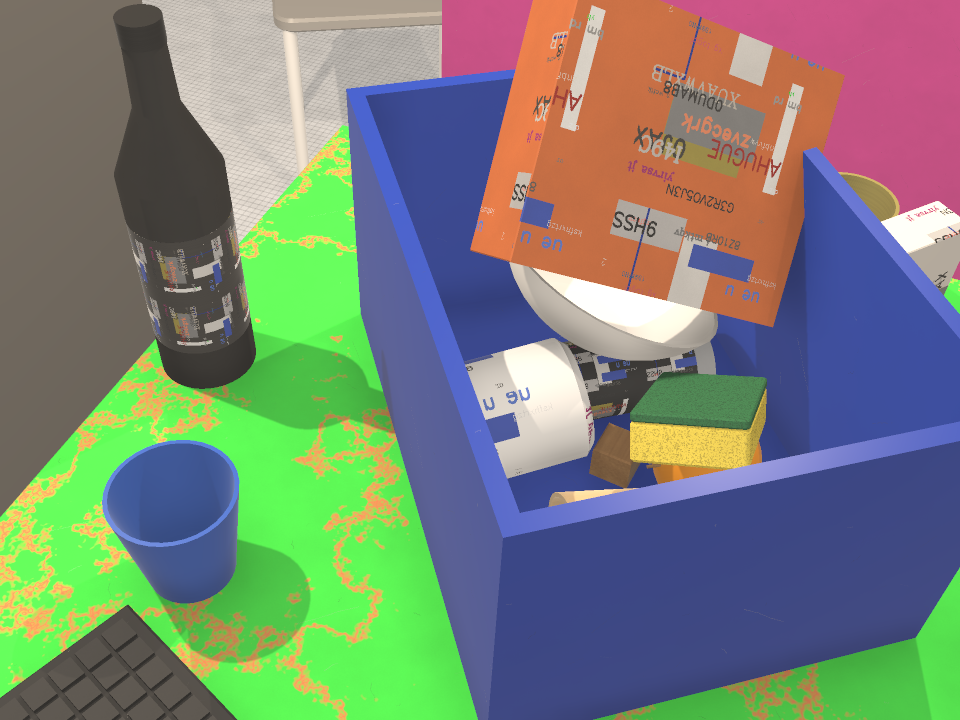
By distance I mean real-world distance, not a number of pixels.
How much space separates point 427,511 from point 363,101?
291 mm

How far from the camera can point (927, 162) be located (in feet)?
4.054

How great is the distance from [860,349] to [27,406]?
85.4 cm

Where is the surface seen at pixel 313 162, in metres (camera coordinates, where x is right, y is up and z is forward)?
(-0.168, 0.199, 1.074)

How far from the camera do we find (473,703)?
671 millimetres

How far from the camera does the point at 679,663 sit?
64.3 cm

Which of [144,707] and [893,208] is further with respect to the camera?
[893,208]

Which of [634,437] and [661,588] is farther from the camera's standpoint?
[634,437]

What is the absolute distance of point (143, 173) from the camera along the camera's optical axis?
2.342 ft

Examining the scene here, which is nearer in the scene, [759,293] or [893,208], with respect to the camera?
[759,293]

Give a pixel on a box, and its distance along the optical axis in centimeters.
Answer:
[655,155], 67.9 centimeters

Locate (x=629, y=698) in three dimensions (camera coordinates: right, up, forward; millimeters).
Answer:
(93, -210, 659)

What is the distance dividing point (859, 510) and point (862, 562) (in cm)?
6.0

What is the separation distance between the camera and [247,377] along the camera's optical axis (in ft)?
2.831

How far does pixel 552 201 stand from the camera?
25.80 inches

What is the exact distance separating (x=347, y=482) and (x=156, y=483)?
0.463ft

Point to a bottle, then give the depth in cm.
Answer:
[179,217], 73.2 cm

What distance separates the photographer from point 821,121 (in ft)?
2.389

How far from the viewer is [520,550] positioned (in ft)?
1.664
